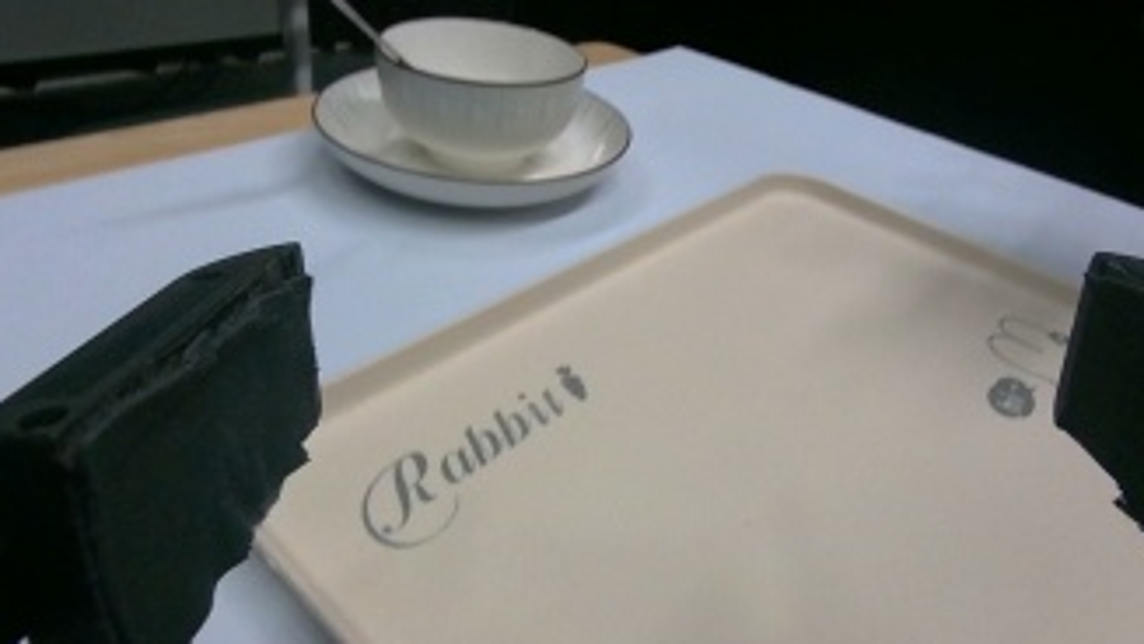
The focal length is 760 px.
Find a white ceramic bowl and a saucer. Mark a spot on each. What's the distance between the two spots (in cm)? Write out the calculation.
White ceramic bowl: pixel (484, 96), depth ≈ 37.3 cm
Saucer: pixel (428, 183), depth ≈ 37.2 cm
Offset across the image ≈ 5.1 cm
Depth offset = 37.3 - 37.2 = 0.1 cm
Distance = sqrt(offset across the image^2 + depth offset^2) = sqrt(5.1^2 + 0.1^2) = 5.1 cm
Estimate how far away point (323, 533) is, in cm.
21.8
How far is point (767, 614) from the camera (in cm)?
21.9
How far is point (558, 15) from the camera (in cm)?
166.7
